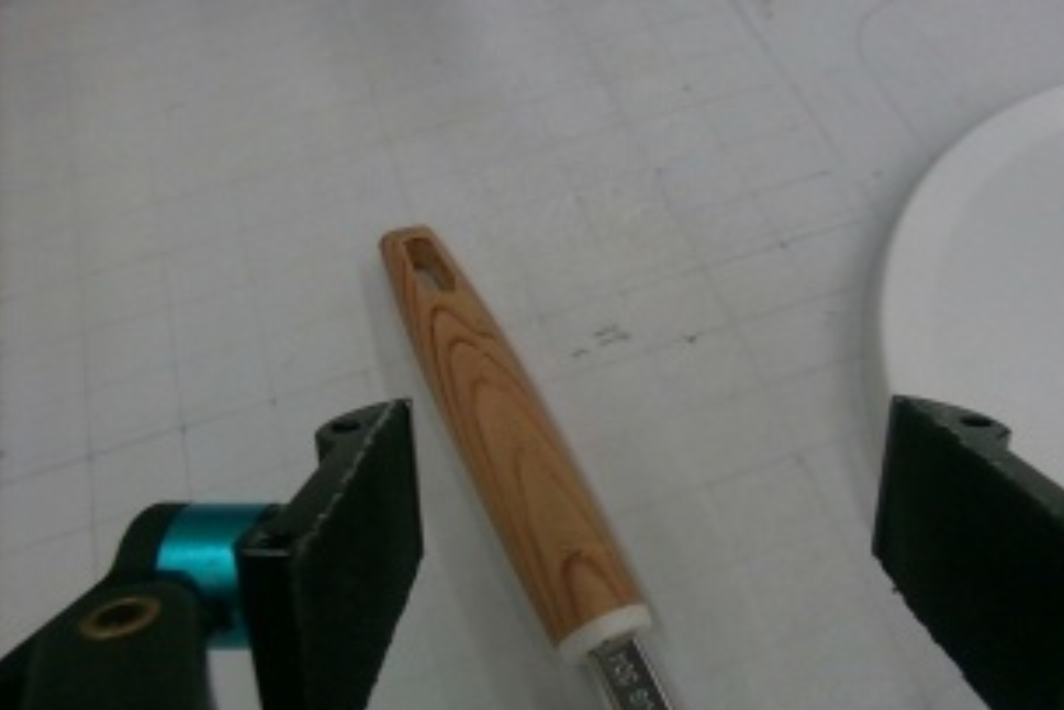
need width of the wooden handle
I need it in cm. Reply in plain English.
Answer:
It's about 2.0 centimeters across.
